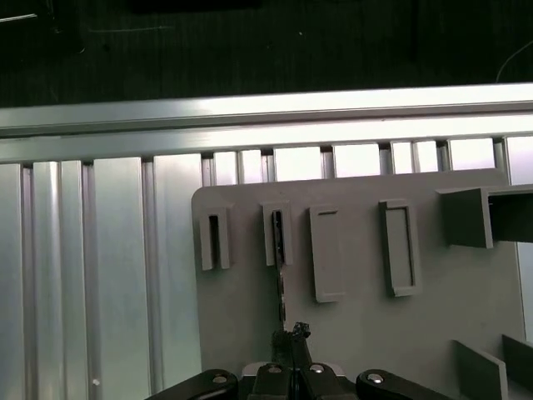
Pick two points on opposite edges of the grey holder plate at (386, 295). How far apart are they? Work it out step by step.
Real size ≈ 20.7 cm
Edges: (198, 300), (518, 281)
Apparent size = √((518 − 198)² + (300 − 281)²) = 321 px
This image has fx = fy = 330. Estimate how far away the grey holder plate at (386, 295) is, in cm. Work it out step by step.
Depth = focal length × real size ÷ apparent size = 330 × 20.7 ÷ 321 = 21.3 cm
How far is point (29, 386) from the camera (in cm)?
20.8
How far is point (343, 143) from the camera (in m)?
0.221
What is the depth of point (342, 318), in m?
0.208
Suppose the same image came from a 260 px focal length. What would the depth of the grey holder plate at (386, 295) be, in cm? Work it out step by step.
Depth = focal length × real size ÷ apparent size = 260 × 20.7 ÷ 321 = 16.8 cm
